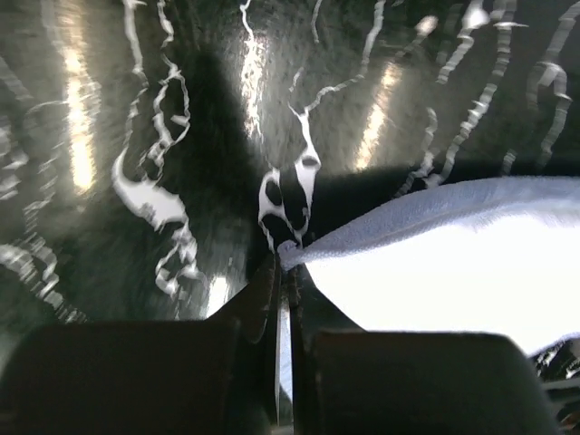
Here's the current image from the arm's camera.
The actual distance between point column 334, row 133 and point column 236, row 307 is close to 8.4 centimeters.
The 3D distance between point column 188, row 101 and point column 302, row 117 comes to 4.2 centimeters.
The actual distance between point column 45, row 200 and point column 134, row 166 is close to 3.3 centimeters.
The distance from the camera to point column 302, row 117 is 13.5 centimeters.
